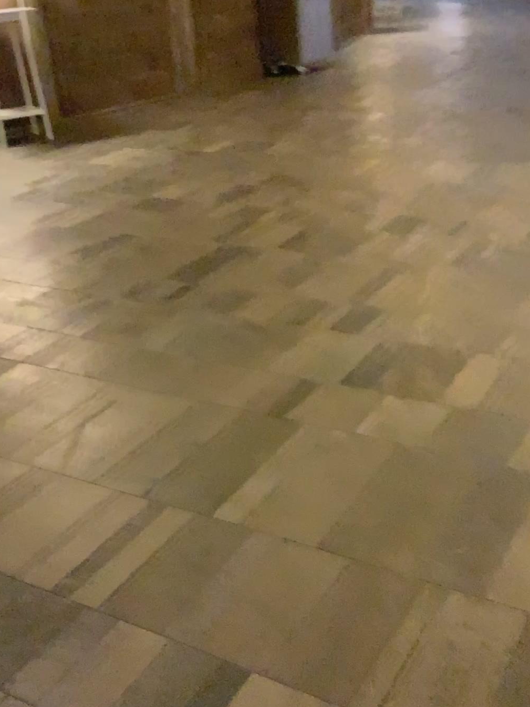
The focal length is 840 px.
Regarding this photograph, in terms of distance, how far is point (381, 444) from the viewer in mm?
2758

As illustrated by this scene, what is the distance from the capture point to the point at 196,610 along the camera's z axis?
6.87 feet

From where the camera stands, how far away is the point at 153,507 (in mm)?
2525

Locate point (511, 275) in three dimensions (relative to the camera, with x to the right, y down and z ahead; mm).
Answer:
(1162, -367, 3973)

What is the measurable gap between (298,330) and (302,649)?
1.87 m

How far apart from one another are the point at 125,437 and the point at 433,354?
4.11 feet

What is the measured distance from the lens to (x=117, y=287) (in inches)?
170

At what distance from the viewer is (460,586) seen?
6.90ft

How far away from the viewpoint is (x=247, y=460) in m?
2.72

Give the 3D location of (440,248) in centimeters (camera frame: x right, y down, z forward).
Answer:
(91, -54, 436)

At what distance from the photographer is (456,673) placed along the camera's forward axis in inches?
72.4

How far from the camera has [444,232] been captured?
4.54 metres

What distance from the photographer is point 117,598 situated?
2.16 meters

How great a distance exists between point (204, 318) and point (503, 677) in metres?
2.34

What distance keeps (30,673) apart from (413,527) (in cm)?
107

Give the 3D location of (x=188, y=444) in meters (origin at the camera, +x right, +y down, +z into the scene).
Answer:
(-0.26, 0.31, 2.85)
